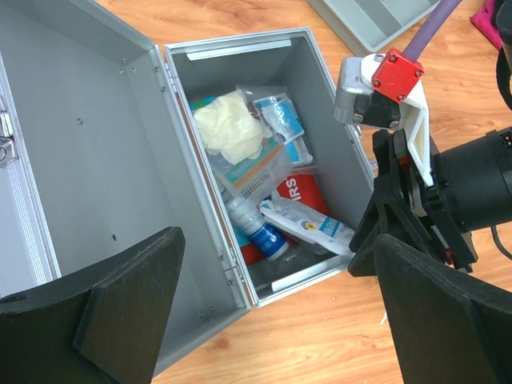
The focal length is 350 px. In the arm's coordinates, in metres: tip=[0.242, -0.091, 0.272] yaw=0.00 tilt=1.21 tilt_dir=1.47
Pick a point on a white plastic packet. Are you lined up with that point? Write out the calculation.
White plastic packet: at (293, 216)
Going straight down, the gripper lands at: (232, 271)
Error right in the picture: about 0.064 m
Error up in the picture: about 0.063 m
Picture right, in the arm's axes = (cos(yaw), sin(yaw)) = (cos(0.00), sin(0.00)) = (1.000, 0.000)
Picture up, in the arm's axes = (-sin(yaw), cos(yaw)) = (0.000, 1.000)
Move = error right * picture right + error up * picture up = 0.064 * (1.000, 0.000) + 0.063 * (0.000, 1.000) = (0.064, 0.063) m
New position = tip + move = (0.242, -0.091) + (0.064, 0.063) = (0.306, -0.028) m
Length of the move = sqrt(0.064^2 + 0.063^2) = 0.090 m
Lined up (within 0.02 m)? 0.090 >= 0.02, so no
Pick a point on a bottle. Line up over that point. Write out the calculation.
Bottle: at (264, 235)
Going straight down, the gripper lands at: (232, 271)
Error right in the picture: about 0.042 m
Error up in the picture: about 0.048 m
Picture right, in the arm's axes = (cos(yaw), sin(yaw)) = (cos(0.00), sin(0.00)) = (1.000, 0.000)
Picture up, in the arm's axes = (-sin(yaw), cos(yaw)) = (0.000, 1.000)
Move = error right * picture right + error up * picture up = 0.042 * (1.000, 0.000) + 0.048 * (0.000, 1.000) = (0.042, 0.048) m
New position = tip + move = (0.242, -0.091) + (0.042, 0.048) = (0.284, -0.043) m
Length of the move = sqrt(0.042^2 + 0.048^2) = 0.064 m
Lined up to begin with (within 0.02 m)? 0.064 >= 0.02, so no
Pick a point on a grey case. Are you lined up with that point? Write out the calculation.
Grey case: at (82, 168)
Going straight down, the gripper lands at: (232, 271)
Error right in the picture: about -0.109 m
Error up in the picture: about 0.056 m
Picture right, in the arm's axes = (cos(yaw), sin(yaw)) = (cos(0.00), sin(0.00)) = (1.000, 0.000)
Picture up, in the arm's axes = (-sin(yaw), cos(yaw)) = (0.000, 1.000)
Move = error right * picture right + error up * picture up = -0.109 * (1.000, 0.000) + 0.056 * (0.000, 1.000) = (-0.109, 0.056) m
New position = tip + move = (0.242, -0.091) + (-0.109, 0.056) = (0.133, -0.035) m
Length of the move = sqrt((-0.109)^2 + 0.056^2) = 0.123 m
Lined up (within 0.02 m)? 0.123 >= 0.02, so no
